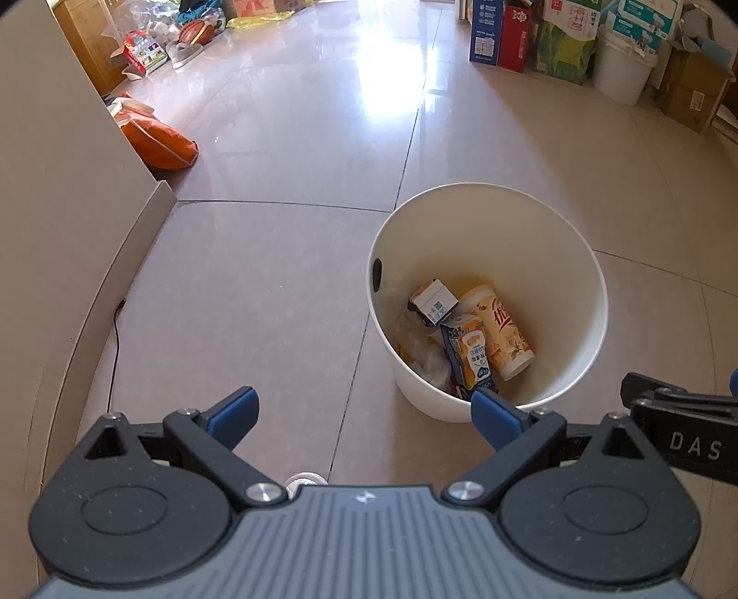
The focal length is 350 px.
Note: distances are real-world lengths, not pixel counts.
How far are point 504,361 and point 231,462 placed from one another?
40.9 centimetres

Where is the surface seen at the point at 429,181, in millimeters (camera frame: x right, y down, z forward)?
(139, -280, 696)

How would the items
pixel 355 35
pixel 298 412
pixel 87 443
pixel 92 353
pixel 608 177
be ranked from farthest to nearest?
pixel 355 35 → pixel 608 177 → pixel 92 353 → pixel 298 412 → pixel 87 443

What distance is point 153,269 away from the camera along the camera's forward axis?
673 millimetres

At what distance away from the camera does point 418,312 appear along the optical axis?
43.0cm

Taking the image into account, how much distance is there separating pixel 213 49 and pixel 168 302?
1.614 meters

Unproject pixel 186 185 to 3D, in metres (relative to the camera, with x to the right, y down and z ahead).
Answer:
(-0.479, -0.339, 0.788)

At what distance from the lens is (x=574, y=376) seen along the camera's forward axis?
0.260 metres

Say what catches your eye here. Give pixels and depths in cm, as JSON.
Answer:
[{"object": "small white box", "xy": [434, 302], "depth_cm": 40.1}, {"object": "cream drink cup", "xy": [503, 332], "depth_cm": 42.5}, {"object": "blue-and-orange milk carton", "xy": [468, 355], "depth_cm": 40.9}, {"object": "orange bag", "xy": [157, 143], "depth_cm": 67.1}, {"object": "white round bin", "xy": [489, 221], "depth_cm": 37.5}, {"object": "baseboard", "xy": [139, 240], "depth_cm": 66.8}]

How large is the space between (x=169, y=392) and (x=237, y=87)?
1.095m

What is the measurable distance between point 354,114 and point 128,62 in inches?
68.34

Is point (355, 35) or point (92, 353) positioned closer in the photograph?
point (92, 353)

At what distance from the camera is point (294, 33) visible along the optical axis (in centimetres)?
123.7

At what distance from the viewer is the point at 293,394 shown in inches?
20.80

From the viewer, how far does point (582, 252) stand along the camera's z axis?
11.98 inches

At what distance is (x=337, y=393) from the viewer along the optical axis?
52.4cm

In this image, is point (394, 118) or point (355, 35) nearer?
point (394, 118)

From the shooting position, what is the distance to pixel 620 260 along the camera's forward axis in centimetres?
57.7
